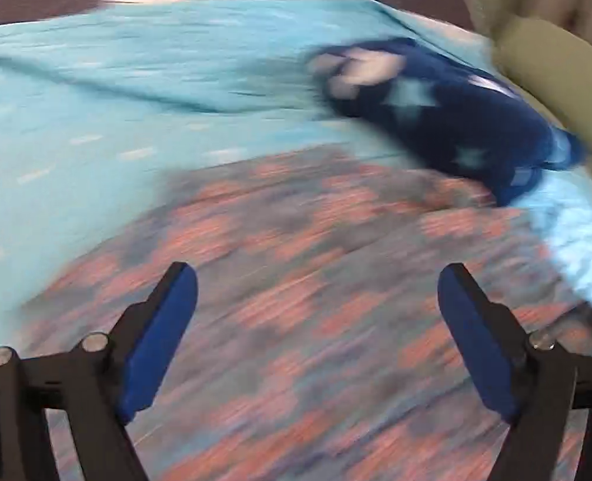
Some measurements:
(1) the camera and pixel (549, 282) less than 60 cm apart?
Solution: Yes
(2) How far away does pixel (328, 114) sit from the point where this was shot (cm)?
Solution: Around 43.7 cm
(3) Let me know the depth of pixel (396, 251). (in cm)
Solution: Around 27.4 cm
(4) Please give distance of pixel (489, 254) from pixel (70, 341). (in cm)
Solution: Around 31.1 cm
